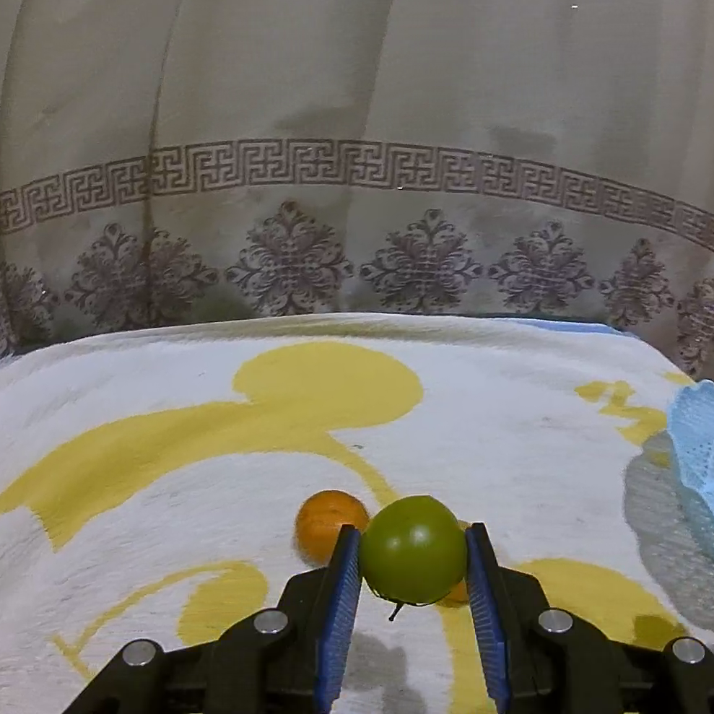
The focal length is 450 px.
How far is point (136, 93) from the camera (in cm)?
27.5
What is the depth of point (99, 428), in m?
0.263
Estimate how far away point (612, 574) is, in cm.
22.6
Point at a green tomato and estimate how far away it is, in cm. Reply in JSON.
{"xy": [411, 558], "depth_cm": 10.7}
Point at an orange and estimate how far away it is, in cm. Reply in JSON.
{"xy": [323, 512], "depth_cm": 21.3}
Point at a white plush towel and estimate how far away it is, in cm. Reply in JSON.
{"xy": [110, 489], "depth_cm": 22.7}
